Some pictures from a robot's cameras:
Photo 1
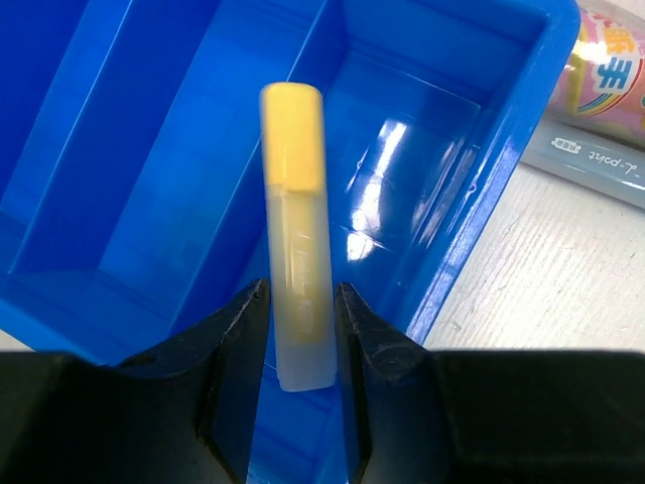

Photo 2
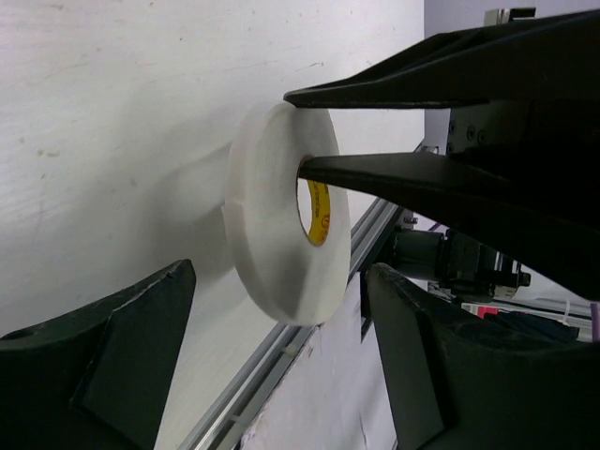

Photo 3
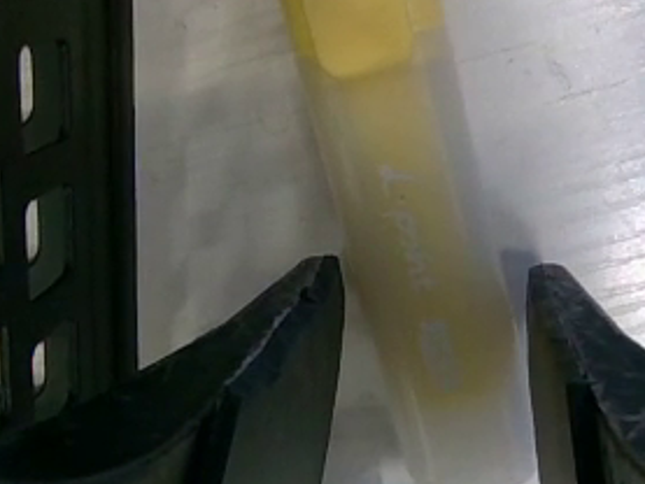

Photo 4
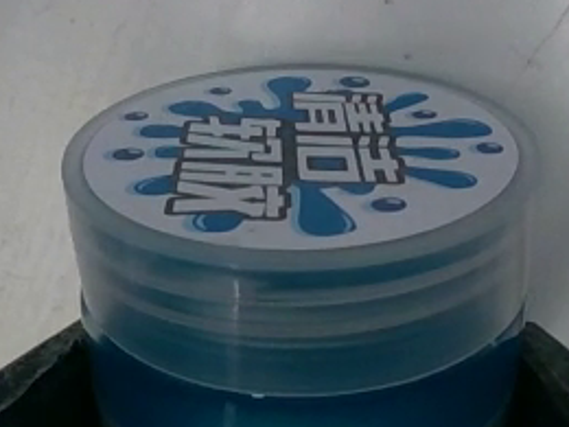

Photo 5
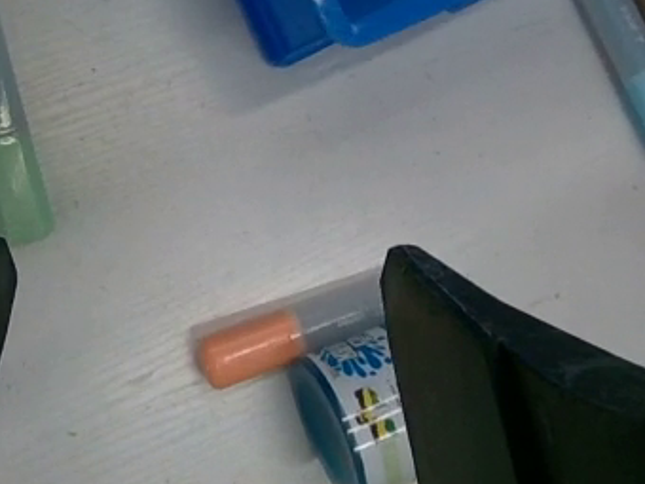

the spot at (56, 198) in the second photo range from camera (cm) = 12.4
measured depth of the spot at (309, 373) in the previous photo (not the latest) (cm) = 10.3
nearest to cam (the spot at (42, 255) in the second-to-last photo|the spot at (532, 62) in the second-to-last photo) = spot at (532, 62) in the second-to-last photo
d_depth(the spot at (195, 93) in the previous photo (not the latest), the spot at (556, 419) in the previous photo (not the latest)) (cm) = 3.7
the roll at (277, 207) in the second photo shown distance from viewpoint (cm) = 13.8
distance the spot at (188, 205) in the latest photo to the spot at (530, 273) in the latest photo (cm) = 17.9
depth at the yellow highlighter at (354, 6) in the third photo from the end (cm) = 12.9
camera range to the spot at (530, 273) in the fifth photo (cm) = 39.7
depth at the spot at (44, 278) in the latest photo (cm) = 31.0
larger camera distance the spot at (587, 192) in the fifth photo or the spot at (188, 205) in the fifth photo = spot at (587, 192) in the fifth photo
